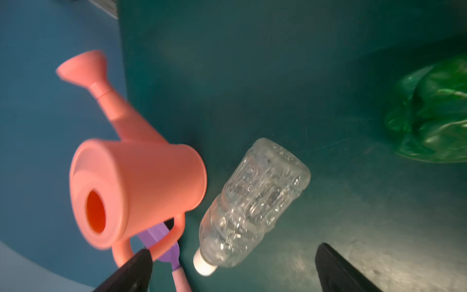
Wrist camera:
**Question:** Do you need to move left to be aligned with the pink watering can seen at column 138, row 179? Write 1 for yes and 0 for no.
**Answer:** 1

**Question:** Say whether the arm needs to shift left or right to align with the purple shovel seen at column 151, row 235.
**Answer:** Confirmed: left.

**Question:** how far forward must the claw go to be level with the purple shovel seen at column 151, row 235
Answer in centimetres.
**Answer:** I'd say 13.4 cm.

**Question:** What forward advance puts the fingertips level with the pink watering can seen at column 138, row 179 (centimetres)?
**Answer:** Roughly 5.7 cm ahead of the tips.

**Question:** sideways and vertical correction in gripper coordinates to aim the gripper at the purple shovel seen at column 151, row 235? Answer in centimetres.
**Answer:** Go 13.1 cm to the left and 14.6 cm down.

